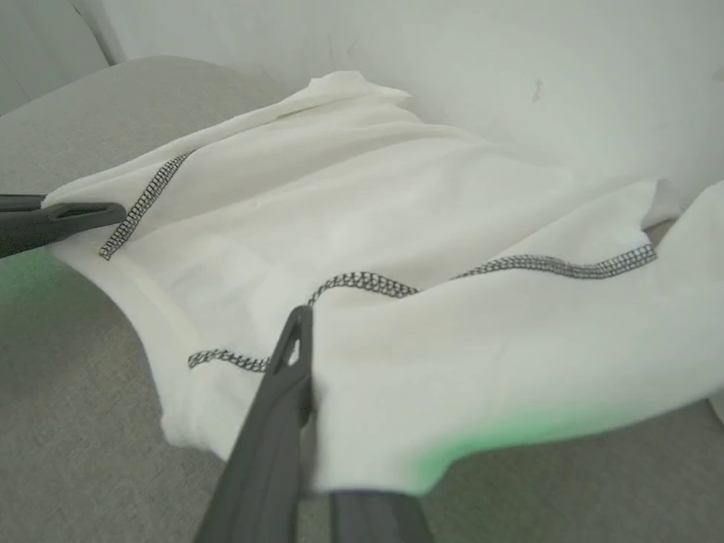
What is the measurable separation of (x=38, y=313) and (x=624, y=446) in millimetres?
286

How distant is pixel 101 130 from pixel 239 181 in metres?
0.21

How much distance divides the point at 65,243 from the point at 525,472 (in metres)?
0.24

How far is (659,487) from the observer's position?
0.15 meters

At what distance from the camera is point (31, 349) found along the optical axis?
16.9 cm

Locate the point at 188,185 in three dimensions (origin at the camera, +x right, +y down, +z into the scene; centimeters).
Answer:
(-10.6, -5.2, 21.4)

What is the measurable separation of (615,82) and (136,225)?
0.38 m

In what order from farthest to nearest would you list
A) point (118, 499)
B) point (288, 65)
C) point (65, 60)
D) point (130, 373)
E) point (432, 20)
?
1. point (65, 60)
2. point (288, 65)
3. point (432, 20)
4. point (130, 373)
5. point (118, 499)

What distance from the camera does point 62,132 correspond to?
12.90 inches

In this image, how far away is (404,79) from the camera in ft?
1.38

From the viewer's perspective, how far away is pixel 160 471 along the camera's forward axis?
0.449 feet

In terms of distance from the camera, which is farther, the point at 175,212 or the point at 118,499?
the point at 175,212

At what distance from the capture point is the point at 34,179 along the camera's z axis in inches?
10.53

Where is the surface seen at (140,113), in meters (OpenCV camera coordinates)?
(-0.229, -0.165, 0.357)

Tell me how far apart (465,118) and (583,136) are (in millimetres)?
112

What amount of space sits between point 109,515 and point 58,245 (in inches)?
5.33

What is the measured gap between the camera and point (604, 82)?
321 millimetres

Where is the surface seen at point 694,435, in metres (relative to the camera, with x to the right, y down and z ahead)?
(0.134, 0.066, 0.161)

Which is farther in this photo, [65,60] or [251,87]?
[65,60]

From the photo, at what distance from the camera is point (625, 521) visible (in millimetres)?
138

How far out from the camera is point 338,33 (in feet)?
1.41

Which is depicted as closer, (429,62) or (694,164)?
(694,164)

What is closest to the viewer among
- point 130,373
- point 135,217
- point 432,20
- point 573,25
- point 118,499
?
point 118,499
